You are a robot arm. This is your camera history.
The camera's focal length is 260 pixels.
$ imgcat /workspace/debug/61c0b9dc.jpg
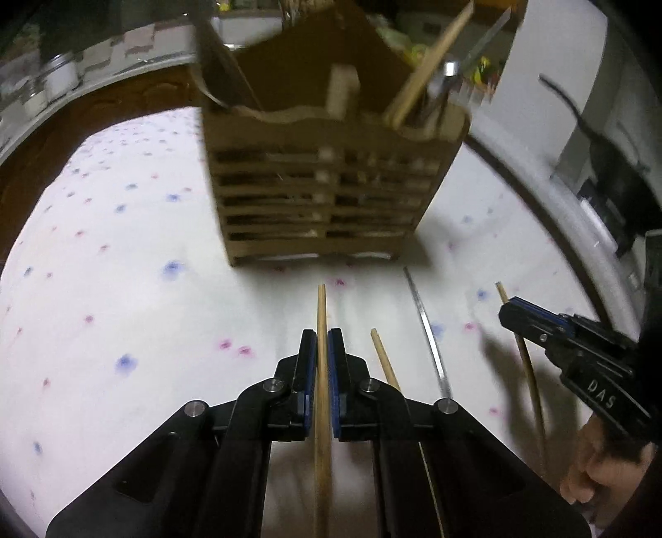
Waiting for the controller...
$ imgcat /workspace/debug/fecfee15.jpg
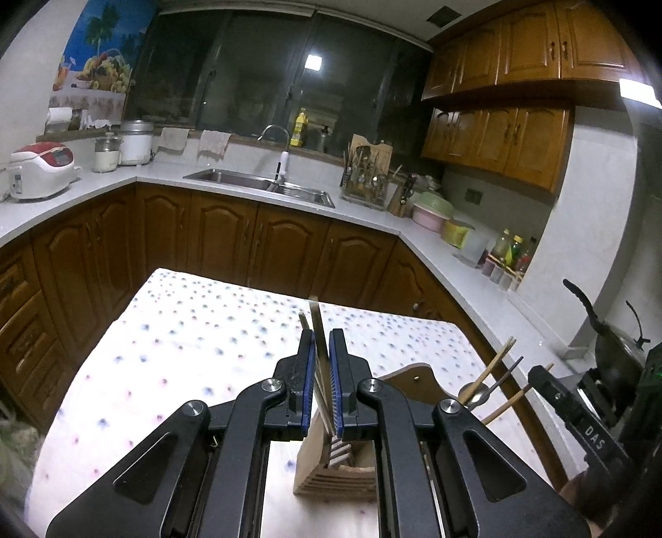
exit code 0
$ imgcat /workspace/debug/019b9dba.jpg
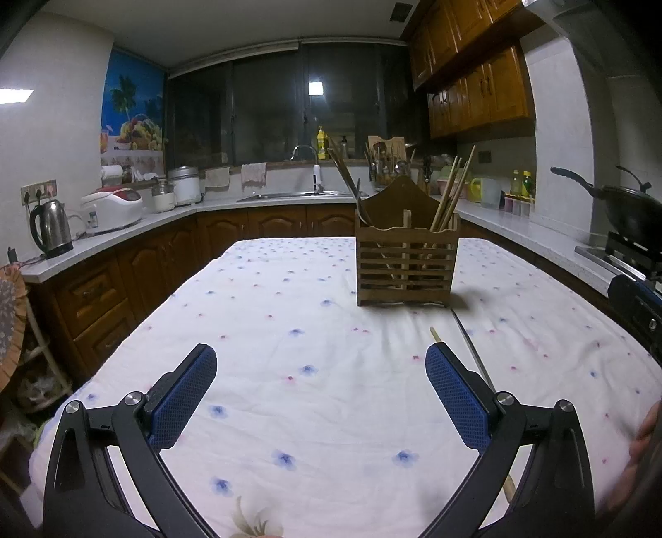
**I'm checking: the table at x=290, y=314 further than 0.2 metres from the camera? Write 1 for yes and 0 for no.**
1

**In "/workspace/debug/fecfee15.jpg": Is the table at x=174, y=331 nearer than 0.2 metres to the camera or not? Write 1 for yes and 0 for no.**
0

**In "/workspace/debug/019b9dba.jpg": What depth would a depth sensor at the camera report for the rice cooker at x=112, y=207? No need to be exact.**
0.85 metres or so.

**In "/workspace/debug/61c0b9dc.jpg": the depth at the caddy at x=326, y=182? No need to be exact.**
Its depth is about 0.14 metres.

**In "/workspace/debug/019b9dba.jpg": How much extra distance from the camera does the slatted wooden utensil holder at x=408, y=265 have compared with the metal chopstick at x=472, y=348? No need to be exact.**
0.09 metres behind.

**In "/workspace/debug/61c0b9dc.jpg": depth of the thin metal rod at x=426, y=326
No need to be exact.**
It's roughly 0.18 metres from the lens.

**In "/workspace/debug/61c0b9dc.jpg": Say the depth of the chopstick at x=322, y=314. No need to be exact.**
It's 0.14 metres away.

